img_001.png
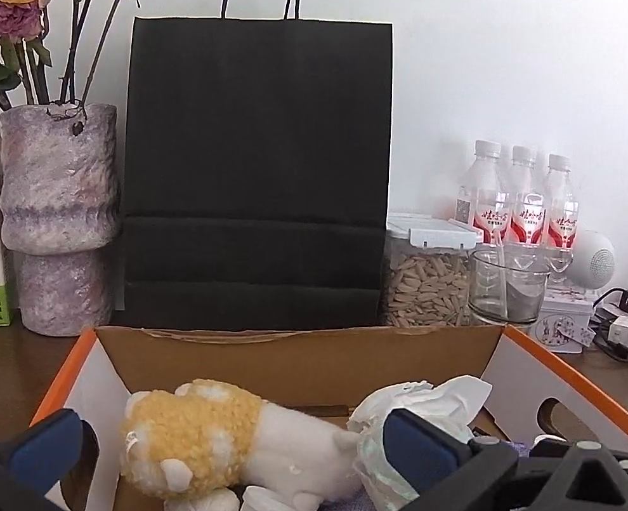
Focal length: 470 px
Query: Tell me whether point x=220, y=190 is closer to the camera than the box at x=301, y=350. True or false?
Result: False
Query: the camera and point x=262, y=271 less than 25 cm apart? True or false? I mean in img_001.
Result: False
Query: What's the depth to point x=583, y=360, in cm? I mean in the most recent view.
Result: 48.9 cm
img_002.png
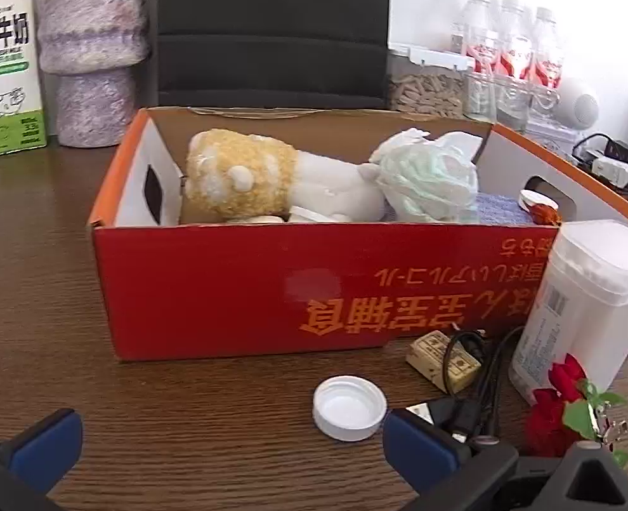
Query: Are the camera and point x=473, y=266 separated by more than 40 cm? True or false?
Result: False
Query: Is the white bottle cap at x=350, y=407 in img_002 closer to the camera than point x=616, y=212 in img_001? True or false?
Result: True
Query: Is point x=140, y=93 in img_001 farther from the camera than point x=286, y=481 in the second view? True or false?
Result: True
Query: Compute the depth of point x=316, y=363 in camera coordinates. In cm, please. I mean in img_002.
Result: 22.2 cm
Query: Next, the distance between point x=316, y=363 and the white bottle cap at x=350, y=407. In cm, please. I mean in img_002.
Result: 3.8 cm
